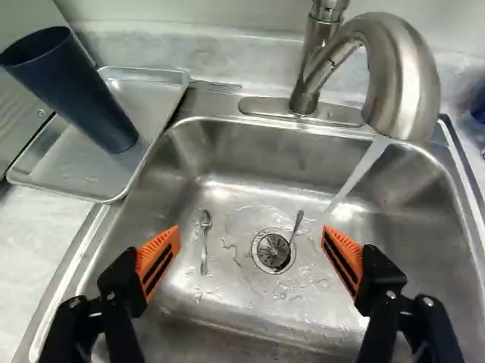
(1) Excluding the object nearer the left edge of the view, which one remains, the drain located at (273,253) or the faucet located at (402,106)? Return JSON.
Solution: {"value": "the faucet"}
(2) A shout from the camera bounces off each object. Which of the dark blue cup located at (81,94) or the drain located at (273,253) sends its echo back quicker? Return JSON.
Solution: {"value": "the dark blue cup"}
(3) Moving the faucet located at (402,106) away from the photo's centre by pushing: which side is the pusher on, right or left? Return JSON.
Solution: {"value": "left"}
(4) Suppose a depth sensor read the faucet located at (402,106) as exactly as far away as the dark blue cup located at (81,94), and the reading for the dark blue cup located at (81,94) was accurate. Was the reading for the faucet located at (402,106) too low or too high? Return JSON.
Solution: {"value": "too high"}
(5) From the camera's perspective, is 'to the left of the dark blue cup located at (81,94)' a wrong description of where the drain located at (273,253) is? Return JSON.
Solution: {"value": "yes"}
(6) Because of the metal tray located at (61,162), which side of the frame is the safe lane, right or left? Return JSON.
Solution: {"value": "right"}
